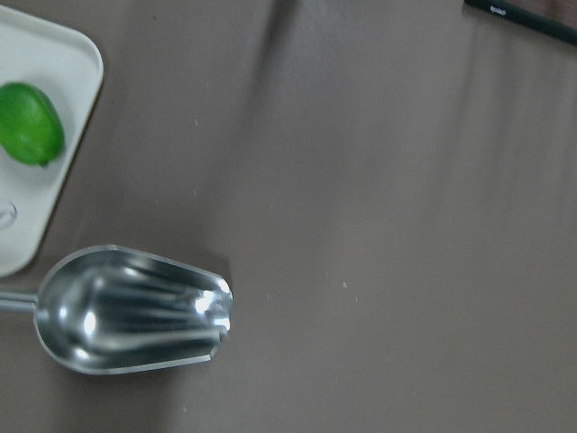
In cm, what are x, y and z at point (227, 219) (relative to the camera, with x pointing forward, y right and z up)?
(37.7, -5.6, -0.4)

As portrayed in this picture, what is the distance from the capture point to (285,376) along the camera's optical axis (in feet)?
1.228

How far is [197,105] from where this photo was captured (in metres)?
0.380

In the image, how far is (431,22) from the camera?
16.26 inches

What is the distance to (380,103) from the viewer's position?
40.1 cm

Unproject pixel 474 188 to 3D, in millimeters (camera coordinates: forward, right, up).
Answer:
(407, 181, 26)

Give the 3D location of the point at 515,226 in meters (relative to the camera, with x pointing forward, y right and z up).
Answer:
(0.410, 0.222, -0.012)

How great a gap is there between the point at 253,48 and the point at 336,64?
3.14 inches

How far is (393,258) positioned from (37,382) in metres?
0.328

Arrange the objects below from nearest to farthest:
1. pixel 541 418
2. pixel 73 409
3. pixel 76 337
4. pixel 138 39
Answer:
pixel 76 337 → pixel 73 409 → pixel 138 39 → pixel 541 418

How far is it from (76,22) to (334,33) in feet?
0.774

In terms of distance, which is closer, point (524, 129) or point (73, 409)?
point (73, 409)

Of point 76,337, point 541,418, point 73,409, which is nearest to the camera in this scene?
point 76,337

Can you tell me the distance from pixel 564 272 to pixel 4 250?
51.9 centimetres

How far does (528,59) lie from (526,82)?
25mm

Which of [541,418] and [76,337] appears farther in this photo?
[541,418]

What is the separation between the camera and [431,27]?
41.3 cm

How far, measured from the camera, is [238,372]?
0.370 metres

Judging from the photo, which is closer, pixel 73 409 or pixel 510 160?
pixel 73 409

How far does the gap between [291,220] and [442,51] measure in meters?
0.225

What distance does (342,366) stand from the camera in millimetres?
381

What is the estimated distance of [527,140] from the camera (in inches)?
16.44

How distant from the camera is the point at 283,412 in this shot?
14.66 inches
